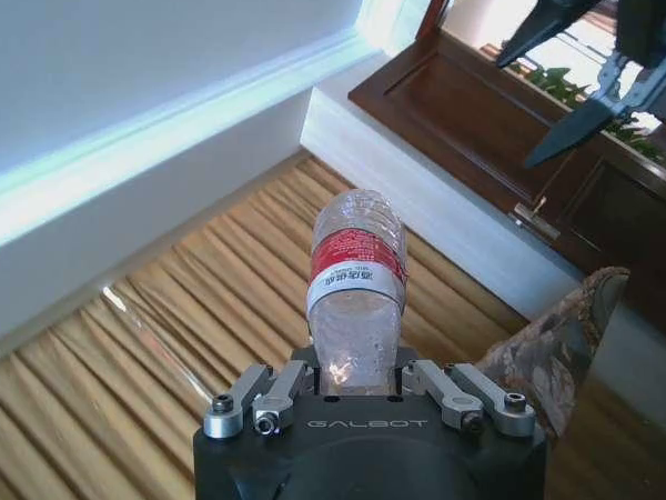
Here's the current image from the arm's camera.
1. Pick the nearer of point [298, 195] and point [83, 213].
Point [83, 213].
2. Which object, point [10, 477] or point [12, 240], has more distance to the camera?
Point [10, 477].
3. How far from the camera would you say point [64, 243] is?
1.74 m.
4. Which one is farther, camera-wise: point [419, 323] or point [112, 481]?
Point [419, 323].
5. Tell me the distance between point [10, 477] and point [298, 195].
2.17 m.
